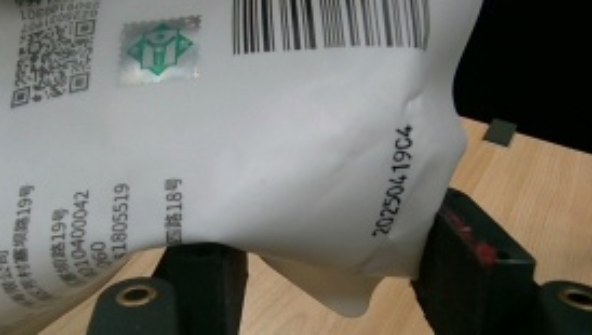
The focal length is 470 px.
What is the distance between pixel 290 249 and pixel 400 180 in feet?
0.064

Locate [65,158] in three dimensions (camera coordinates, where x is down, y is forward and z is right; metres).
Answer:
(-0.001, 0.066, -0.033)

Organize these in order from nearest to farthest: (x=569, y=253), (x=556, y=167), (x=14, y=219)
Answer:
(x=14, y=219) → (x=569, y=253) → (x=556, y=167)

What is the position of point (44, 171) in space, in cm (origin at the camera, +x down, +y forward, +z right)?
(0.1, 6.5, -3.6)

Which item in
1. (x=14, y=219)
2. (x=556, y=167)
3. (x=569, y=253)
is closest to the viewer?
(x=14, y=219)

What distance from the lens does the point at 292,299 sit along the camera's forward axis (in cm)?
23.2

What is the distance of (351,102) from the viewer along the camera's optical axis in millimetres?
65

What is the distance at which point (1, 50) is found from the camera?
71mm

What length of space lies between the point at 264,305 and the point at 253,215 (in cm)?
17.5

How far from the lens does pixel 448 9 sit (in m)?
0.068

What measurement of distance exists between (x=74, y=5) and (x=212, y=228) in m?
0.041

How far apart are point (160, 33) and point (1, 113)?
2.7cm

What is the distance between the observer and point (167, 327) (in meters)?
0.055

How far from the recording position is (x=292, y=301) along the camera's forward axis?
9.06 inches

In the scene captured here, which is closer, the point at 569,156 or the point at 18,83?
the point at 18,83

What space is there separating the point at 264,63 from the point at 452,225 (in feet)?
0.131

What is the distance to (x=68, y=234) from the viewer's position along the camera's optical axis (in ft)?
0.204

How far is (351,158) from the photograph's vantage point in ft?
0.215

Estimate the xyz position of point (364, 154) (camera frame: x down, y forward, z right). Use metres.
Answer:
(-0.002, 0.066, 0.009)

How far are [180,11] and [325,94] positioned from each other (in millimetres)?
26

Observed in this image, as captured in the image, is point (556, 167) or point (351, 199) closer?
point (351, 199)

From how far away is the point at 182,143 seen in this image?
65 mm
